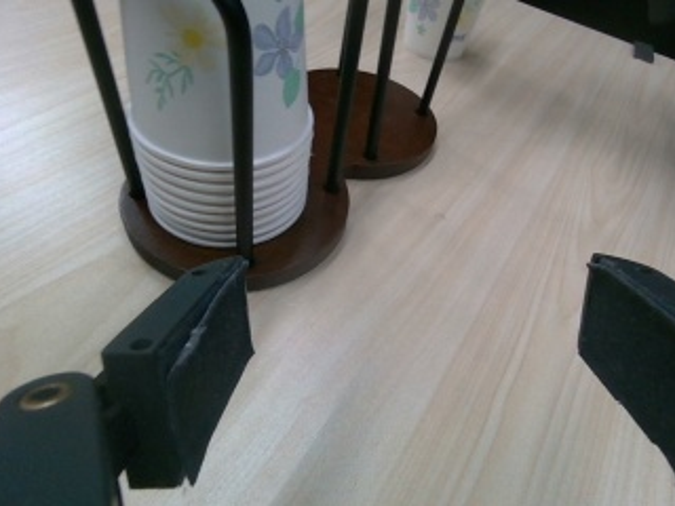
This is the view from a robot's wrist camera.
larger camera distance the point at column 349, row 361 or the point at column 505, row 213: The point at column 505, row 213.
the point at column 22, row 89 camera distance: 279 millimetres.
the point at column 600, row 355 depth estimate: 87 millimetres.
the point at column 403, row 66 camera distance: 361 millimetres.
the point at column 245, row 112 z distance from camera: 135 millimetres.
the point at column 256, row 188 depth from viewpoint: 180 millimetres.
